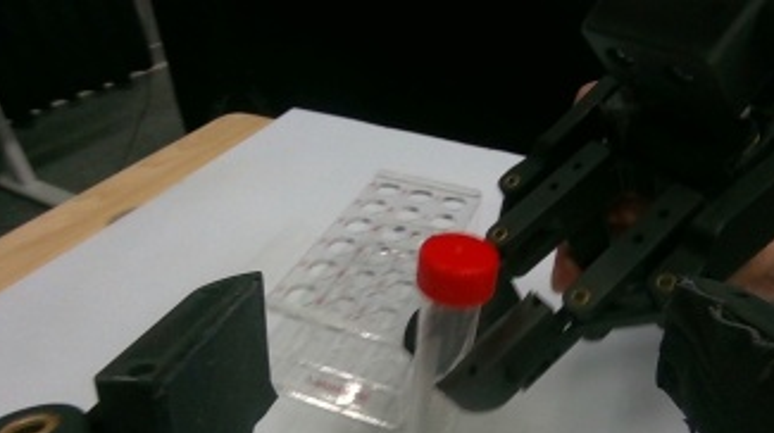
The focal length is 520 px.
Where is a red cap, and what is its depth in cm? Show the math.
Location: (460, 260)
Edge pixels: (417, 270), (496, 270)
Apparent span = 496 - 417 = 79 px
Real span ≈ 2.0 cm
Depth = focal length * real span / apparent span = 520 * 2.0 / 79 = 13.2 cm
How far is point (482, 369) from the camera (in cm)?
14.7
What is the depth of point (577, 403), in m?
0.315
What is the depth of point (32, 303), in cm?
36.4
